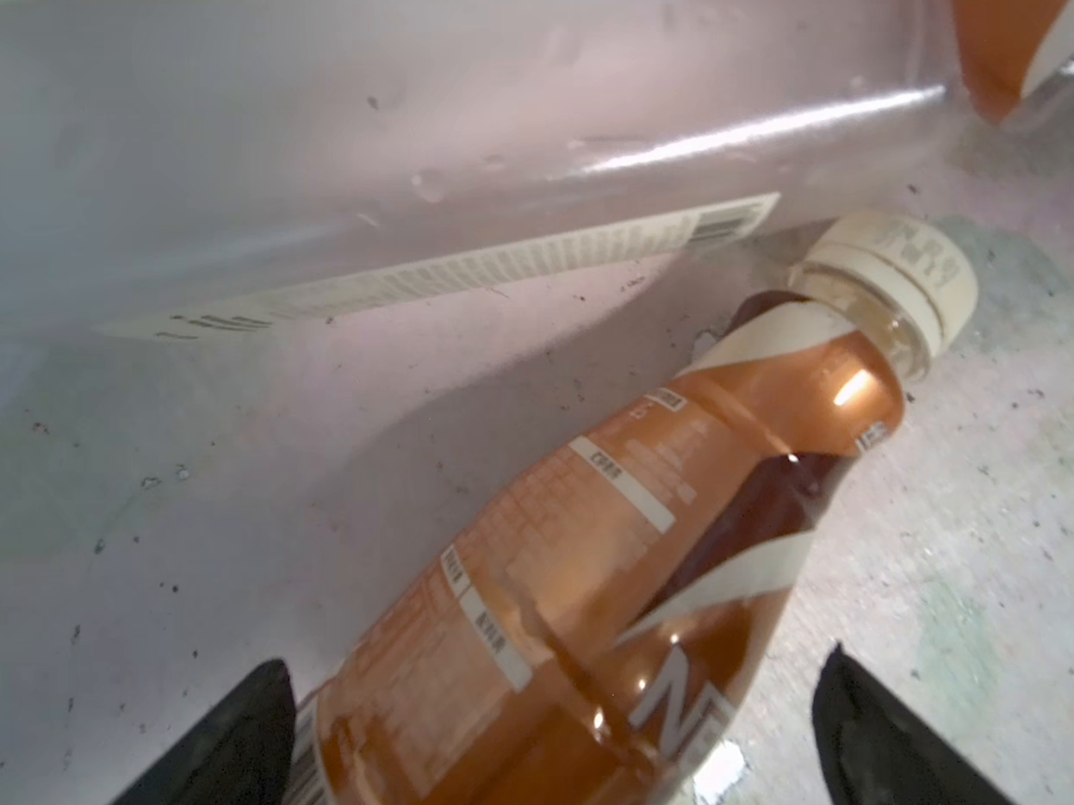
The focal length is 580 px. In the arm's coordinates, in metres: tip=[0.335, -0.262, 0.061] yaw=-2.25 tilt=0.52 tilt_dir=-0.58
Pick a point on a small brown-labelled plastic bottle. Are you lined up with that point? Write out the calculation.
Small brown-labelled plastic bottle: at (597, 544)
Where the gripper would land: (546, 684)
Gap right in the image ≈ 0.008 m
Gap up in the image ≈ 0.022 m
Image right, in the arm's axes = (cos(yaw), sin(yaw)) = (cos(-2.25), sin(-2.25)) = (-0.628, -0.778)
Image up, in the arm's axes = (-sin(yaw), cos(yaw)) = (0.778, -0.628)
Move = gap right × image right + gap up × image up = 0.008 × (-0.628, -0.778) + 0.022 × (0.778, -0.628) = (0.012, -0.020) m
Target = tip + move = (0.335, -0.262) + (0.012, -0.020) = (0.347, -0.282) m
Distance to move = √(0.012² + (-0.020)²) = 0.023 m
Lined up (within 0.02 m)? 0.023 ≥ 0.02, so no
